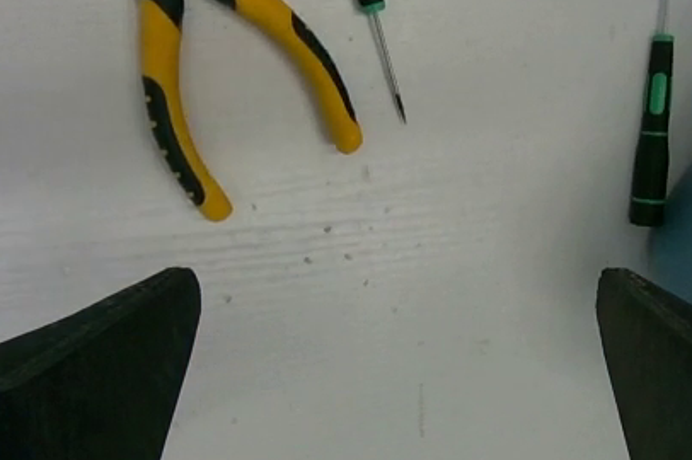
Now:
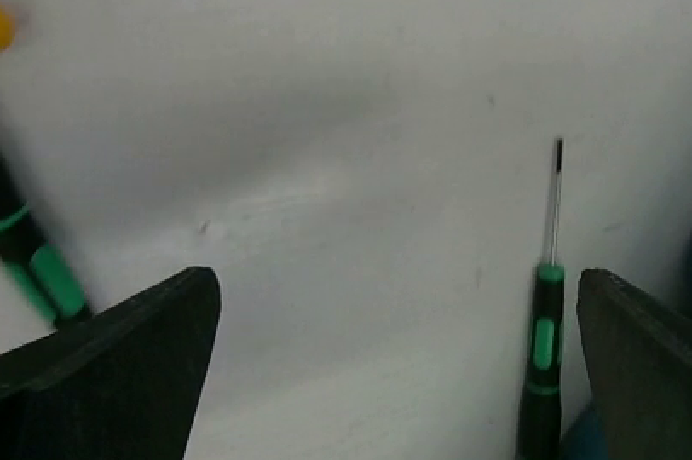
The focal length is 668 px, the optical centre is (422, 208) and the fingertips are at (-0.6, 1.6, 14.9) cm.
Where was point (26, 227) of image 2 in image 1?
out of view
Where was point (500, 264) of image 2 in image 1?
[627, 27]
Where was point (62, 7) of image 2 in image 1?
out of view
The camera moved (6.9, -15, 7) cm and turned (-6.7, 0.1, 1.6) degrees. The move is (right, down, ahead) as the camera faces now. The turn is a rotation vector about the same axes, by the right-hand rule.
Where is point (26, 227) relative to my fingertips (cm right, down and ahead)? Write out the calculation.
Same point in image 1: out of view, so can't triangulate
Depth by eye ≈ 16.2 cm
Right of the camera = (x - centre x) · depth / focal length = (26 - 422) · 16.2 / 668 = -9.6 cm
Down from the camera = (y - centre y) · depth / focal length = (227 - 208) · 16.2 / 668 = 0.5 cm
Offset = (right, down, depth) - fingertips = (-9.6, 0.5, 16.2) - (-0.6, 1.6, 14.9) = (-9.0, -1.1, 1.3) cm
Between the fingers? no
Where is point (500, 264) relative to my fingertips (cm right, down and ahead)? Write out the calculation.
Same point in image 1: (627, 27)
Lens distortion: small
With the camera's turn undone = (627, 27) rotated by (6.7, -0.1, -1.6) degrees = (628, -66)
Parallax in y = -66 - 264 = -330 px
Pixels from centre = -66 - 208 = -274 px
Depth = (focal length · move down - pixels from centre · move ahead) / parallax = (668 · (-15) - (-274) · 7) / (-330) = (-10020 - (-1918)) / (-330) = -8102 / (-330) = 24.6 cm
Right of the camera = (x - centre x) · depth / focal length = (500 - 422) · 24.6 / 668 = 2.9 cm
Down from the camera = (y - centre y) · depth / focal length = (264 - 208) · 24.6 / 668 = 2.1 cm
Offset = (right, down, depth) - fingertips = (2.9, 2.1, 24.6) - (-0.6, 1.6, 14.9) = (3.5, 0.5, 9.7) cm
Between the fingers? no
